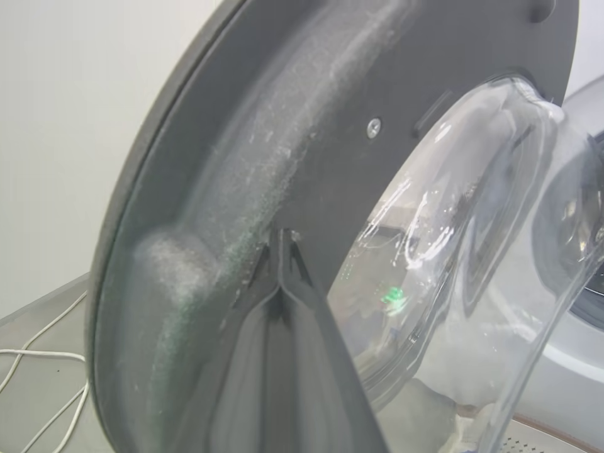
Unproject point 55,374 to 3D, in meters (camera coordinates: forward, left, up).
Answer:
(0.622, 0.522, -0.314)

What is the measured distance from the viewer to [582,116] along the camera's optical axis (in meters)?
0.365

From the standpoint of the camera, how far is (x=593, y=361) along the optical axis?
0.472m

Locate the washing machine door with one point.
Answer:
(284, 126)

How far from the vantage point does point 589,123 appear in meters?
0.365

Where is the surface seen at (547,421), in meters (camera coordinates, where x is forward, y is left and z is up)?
(0.540, -0.437, -0.348)

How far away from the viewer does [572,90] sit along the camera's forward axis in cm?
33.8

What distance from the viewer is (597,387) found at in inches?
18.50

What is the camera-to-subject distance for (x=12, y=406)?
1.816 ft

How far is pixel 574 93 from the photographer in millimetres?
344

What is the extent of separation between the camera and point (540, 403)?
533 mm
